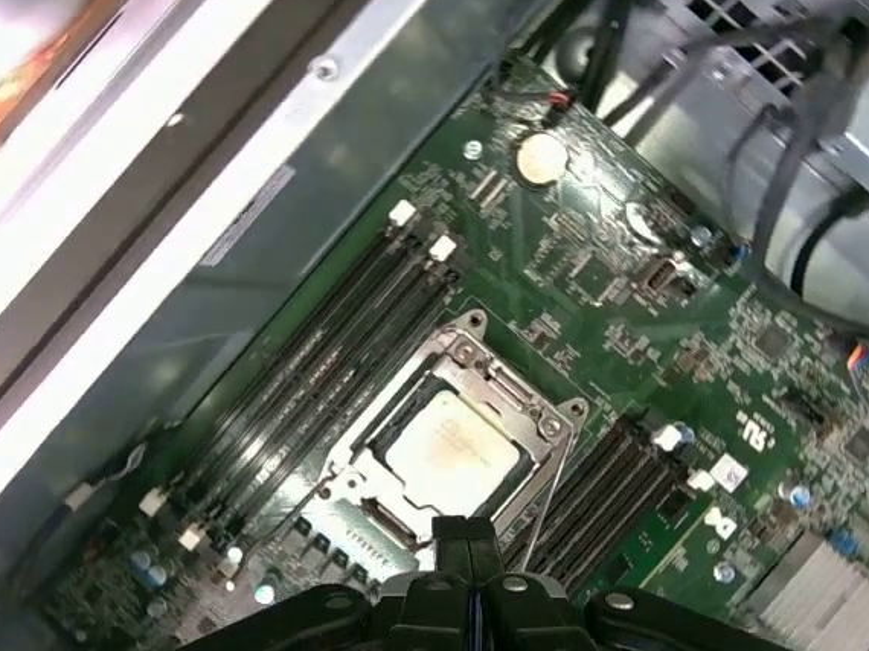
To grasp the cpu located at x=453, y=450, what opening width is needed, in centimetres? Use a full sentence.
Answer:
Edge to edge, the cpu located at x=453, y=450 spans 4.3 centimetres.
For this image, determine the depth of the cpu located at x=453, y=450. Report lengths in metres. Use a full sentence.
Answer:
The depth of the cpu located at x=453, y=450 is 0.240 metres.
